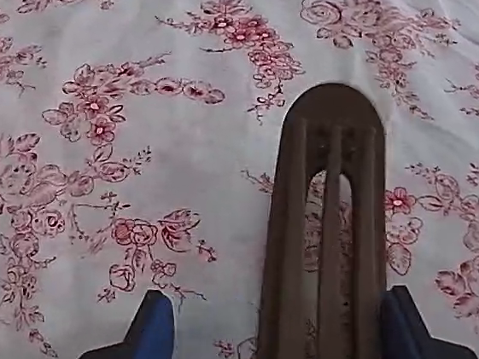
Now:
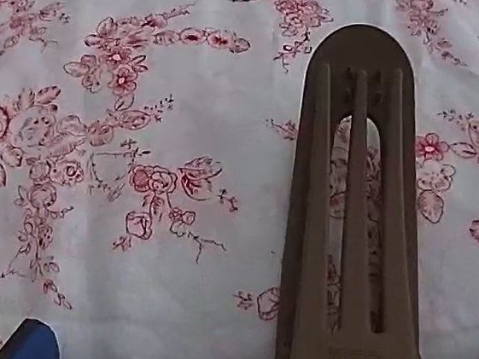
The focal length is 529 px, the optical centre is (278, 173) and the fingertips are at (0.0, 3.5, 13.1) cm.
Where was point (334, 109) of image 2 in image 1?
[308, 165]
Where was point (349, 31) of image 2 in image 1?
[324, 90]
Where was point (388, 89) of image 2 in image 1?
[361, 146]
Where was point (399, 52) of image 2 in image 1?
[370, 109]
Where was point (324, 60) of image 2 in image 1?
[299, 116]
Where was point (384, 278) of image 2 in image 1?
[358, 329]
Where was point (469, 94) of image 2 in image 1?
[435, 147]
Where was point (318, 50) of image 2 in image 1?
[294, 107]
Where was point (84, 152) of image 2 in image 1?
[65, 202]
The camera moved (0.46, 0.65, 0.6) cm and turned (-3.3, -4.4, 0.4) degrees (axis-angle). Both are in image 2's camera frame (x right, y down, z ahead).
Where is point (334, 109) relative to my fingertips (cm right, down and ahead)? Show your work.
In image 1: (308, 165)
Lens distortion: small
Without the rotation = (308, 165) rotated by (3.3, 4.4, -0.4) degrees = (349, 134)
Parallax in y = 134 - 109 = 25 px
Pixels from centre = 134 - 173 = -39 px
Depth = (focal length * move down - pixels from centre * move ahead) / parallax = (529 * 0.65 - (-39) * 0.6) / 25 = (343.85 - (-23.4)) / 25 = 367.25 / 25 = 14.7 cm
Right of the camera = (x - centre x) * depth / focal length = (334 - 278) * 14.7 / 529 = 1.6 cm
Down from the camera = (y - centre y) * depth / focal length = (109 - 173) * 14.7 / 529 = -1.8 cm
Offset = (right, down, depth) - fingertips = (1.6, -1.8, 14.7) - (0.0, 3.5, 13.1) = (1.6, -5.3, 1.6) cm
Between the fingers? no
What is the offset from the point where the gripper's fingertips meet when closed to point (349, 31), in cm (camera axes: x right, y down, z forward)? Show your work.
In image 1: (324, 90)
Lens distortion: too large to triangulate
Depth ≈ 14.5 cm
Right of the camera = (x - centre x) * depth / focal length = (349 - 278) * 14.5 / 529 = 1.9 cm
Down from the camera = (y - centre y) * depth / focal length = (31 - 173) * 14.5 / 529 = -3.9 cm
Offset = (right, down, depth) - fingertips = (1.9, -3.9, 14.5) - (0.0, 3.5, 13.1) = (1.9, -7.4, 1.4) cm
Between the fingers? no
